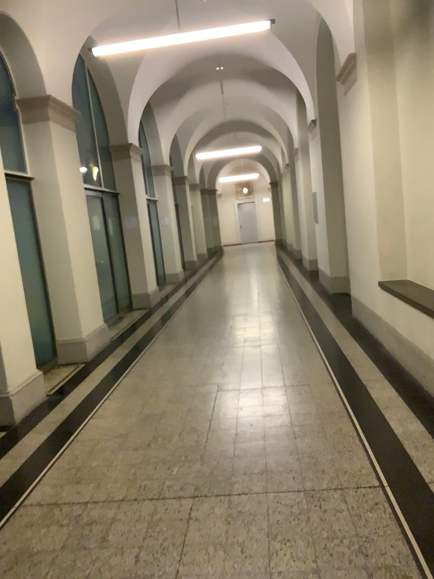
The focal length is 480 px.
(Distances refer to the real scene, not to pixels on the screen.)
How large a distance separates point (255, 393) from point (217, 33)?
2.98 meters

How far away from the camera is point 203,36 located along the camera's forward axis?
3.97m

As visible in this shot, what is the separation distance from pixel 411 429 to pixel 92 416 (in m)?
2.40

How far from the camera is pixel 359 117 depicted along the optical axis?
4906 mm

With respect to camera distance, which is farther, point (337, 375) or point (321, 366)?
point (321, 366)

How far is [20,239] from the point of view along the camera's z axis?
14.8 ft

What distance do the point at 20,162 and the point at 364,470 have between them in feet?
13.0

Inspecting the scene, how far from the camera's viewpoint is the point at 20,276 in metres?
4.42

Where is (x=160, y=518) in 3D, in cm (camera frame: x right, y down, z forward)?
(-29, 121, 249)

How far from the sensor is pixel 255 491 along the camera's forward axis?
2641 millimetres

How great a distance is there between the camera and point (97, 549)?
2301mm

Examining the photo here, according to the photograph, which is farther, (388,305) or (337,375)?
(388,305)

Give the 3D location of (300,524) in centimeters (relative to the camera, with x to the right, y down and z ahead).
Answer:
(41, 116, 233)

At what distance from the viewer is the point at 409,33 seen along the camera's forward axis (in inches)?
159

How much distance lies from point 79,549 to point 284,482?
1.12 metres

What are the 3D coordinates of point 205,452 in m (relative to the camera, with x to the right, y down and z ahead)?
(-0.07, 1.09, 3.12)

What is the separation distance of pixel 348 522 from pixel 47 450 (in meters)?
2.12

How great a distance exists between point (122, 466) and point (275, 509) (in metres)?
1.08

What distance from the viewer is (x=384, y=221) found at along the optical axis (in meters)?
4.90

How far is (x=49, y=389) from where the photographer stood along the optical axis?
4.67m
